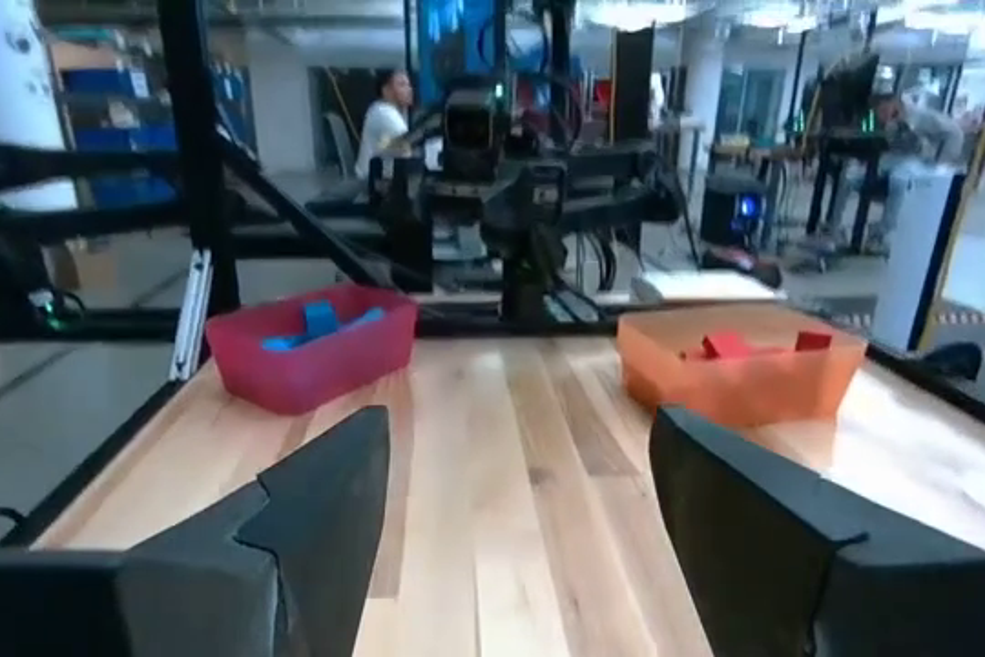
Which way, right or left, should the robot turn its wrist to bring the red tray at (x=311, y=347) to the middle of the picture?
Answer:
left
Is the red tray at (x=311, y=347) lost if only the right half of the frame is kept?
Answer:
yes
